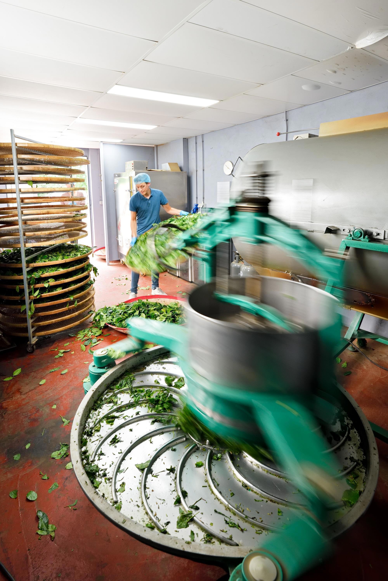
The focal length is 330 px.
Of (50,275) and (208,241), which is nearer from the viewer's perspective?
(208,241)

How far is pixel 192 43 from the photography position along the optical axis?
2918 millimetres

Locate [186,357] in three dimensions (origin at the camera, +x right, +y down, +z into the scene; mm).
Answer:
(-26, 224, 1103)

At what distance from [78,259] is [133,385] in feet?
9.84

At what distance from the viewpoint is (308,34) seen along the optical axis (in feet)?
8.90

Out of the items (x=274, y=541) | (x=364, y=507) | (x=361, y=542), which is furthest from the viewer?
(x=361, y=542)

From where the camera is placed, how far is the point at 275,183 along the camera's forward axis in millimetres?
3746

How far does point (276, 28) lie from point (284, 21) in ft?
0.38

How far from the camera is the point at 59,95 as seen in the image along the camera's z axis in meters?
4.47

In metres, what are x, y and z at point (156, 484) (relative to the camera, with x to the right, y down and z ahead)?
(-0.14, 0.74, 1.26)

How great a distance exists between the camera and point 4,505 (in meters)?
2.12

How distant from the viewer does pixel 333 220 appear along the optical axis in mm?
3260

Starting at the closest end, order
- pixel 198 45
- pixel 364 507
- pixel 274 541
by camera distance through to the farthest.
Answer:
pixel 274 541 < pixel 364 507 < pixel 198 45

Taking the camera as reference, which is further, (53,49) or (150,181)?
(150,181)

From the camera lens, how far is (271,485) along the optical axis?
1.23 metres

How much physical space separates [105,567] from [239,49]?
3.99 m

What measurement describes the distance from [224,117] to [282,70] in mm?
2264

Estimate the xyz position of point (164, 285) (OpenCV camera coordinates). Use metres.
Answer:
(-0.59, -0.10, 6.71)

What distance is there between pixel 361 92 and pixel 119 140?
6002mm

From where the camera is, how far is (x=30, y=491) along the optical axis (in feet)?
7.24

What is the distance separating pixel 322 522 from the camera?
0.78 metres

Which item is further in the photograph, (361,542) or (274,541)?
(361,542)

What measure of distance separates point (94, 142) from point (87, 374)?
7618mm
